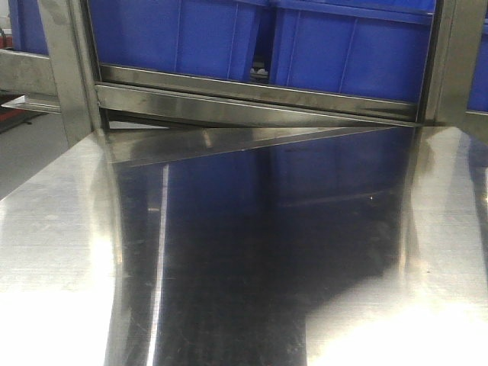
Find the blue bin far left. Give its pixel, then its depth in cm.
(28, 32), 70.6 cm
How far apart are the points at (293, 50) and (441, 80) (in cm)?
25.7
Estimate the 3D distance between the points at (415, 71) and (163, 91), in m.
0.464
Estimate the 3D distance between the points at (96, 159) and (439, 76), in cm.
61.1
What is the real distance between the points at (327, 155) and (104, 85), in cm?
44.4
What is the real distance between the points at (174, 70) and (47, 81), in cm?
22.9
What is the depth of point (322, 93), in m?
0.704
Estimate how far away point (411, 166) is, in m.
0.719
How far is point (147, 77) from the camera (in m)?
0.679
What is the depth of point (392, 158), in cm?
75.5
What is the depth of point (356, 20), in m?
0.660
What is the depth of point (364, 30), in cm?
67.5
